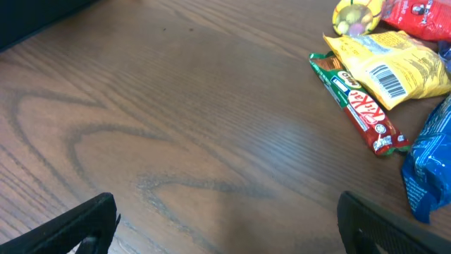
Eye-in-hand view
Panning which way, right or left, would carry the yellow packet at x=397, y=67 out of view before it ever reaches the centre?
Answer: left
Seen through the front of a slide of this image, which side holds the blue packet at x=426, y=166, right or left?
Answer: right
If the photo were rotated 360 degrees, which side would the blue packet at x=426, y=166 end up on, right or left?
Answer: right
